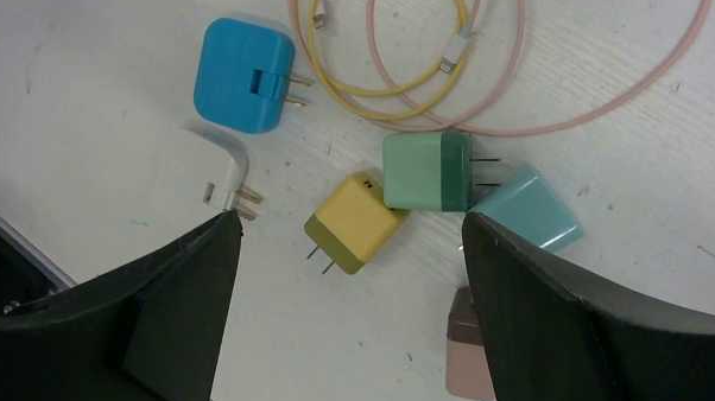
depth to the yellow plug ... 25.8 cm
